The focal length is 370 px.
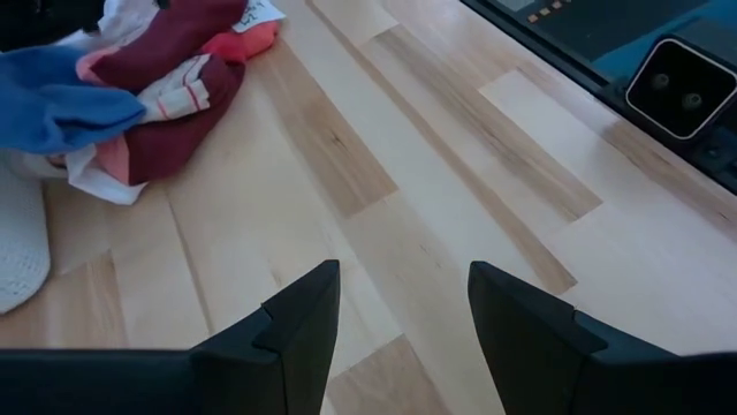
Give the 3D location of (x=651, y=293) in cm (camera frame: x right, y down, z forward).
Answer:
(13.5, 4.0, 17.8)

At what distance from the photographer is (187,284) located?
0.22 metres

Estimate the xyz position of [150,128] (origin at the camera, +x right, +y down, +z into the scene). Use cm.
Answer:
(-14.9, -5.5, 24.8)

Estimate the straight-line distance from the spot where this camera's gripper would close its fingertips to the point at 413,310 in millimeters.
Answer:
89

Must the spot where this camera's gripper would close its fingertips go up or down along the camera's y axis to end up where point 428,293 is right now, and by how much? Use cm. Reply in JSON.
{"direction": "down", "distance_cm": 2.4}

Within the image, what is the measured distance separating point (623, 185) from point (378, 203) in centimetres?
13.9

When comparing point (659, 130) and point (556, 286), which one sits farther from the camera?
point (659, 130)

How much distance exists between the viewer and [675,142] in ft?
0.68

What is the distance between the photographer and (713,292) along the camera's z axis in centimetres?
17.4

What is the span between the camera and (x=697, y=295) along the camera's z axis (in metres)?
0.17

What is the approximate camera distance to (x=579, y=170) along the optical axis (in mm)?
217

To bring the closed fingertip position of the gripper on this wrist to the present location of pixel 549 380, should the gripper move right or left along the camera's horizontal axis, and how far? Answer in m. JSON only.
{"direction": "right", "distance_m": 0.021}

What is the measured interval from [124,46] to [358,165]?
8.40 inches

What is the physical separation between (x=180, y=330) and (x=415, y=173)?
0.536ft

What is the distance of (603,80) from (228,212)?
0.859ft

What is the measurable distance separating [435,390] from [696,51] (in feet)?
0.67

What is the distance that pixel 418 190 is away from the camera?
227 mm

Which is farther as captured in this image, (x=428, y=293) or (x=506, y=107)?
(x=506, y=107)

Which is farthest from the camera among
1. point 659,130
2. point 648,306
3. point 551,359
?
point 659,130

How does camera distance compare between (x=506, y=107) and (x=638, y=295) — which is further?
(x=506, y=107)

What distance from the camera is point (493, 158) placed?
0.23 m

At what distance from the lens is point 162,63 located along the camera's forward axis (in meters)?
0.28

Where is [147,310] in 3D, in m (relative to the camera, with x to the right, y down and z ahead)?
(-0.130, 0.058, 0.215)

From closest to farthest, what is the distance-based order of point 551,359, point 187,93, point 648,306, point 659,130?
point 551,359 < point 648,306 < point 659,130 < point 187,93

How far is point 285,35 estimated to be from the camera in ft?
1.08

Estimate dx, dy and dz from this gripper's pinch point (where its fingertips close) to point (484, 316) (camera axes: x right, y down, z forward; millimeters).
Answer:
(17, 7, -18)

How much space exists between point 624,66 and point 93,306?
1.217 ft
